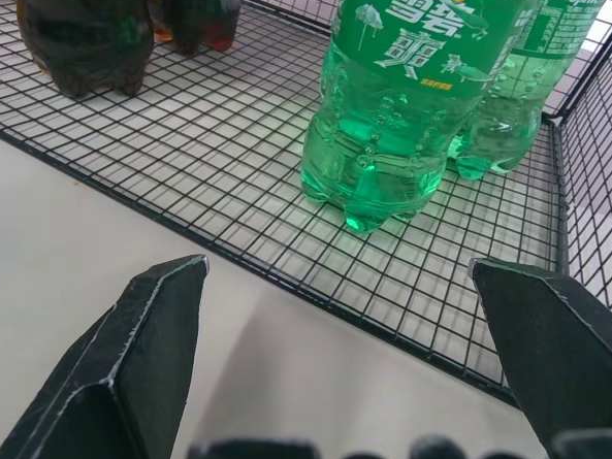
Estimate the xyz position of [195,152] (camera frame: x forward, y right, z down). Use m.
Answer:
(0.205, -0.056, -0.039)

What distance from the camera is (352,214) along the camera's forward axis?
0.593 feet

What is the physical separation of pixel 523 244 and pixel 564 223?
0.04 meters

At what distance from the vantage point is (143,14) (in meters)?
0.21

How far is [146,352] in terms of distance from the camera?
6.6 cm

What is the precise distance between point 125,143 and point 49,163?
0.112ft

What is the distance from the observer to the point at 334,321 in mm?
148

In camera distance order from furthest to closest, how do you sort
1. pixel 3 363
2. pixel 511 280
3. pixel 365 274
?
pixel 365 274, pixel 3 363, pixel 511 280

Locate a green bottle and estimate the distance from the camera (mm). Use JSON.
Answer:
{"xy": [417, 91], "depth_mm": 136}

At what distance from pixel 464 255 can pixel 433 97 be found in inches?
3.38

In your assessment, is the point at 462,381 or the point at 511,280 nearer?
the point at 511,280

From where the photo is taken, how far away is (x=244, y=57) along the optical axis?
303 millimetres

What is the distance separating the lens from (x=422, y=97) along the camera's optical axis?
13.8 cm

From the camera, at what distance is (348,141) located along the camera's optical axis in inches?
6.30

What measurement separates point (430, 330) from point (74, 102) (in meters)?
0.21

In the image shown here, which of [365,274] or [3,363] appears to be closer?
[3,363]

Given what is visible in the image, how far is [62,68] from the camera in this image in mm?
202

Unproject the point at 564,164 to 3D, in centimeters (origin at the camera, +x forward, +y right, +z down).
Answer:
(27.8, 17.9, -4.5)
